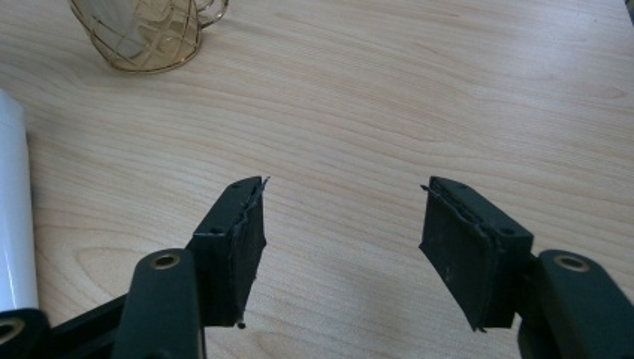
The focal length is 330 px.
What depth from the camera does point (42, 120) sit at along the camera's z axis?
0.192m

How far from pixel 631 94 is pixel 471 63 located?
0.102 meters

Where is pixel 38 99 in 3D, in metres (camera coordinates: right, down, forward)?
(-0.175, -0.050, 0.203)

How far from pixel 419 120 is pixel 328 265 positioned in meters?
0.107

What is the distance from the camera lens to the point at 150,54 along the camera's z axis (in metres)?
0.210

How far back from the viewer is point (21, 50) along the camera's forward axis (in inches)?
9.19

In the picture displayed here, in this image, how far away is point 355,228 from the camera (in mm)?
153

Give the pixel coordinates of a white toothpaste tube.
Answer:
(14, 217)

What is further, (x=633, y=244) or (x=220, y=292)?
(x=633, y=244)

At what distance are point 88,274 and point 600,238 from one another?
0.231 meters

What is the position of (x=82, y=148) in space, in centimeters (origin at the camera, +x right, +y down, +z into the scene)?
(-13.0, -1.7, 17.9)

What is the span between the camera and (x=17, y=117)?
0.166 metres

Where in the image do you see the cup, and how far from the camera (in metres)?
(145, 35), 0.203 metres

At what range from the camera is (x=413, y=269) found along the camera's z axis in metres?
0.141

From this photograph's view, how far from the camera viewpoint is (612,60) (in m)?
0.236

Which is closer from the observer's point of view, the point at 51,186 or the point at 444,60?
the point at 51,186

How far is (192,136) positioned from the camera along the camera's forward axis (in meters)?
0.186

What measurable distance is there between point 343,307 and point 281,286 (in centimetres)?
2.7

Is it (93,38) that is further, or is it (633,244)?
(93,38)
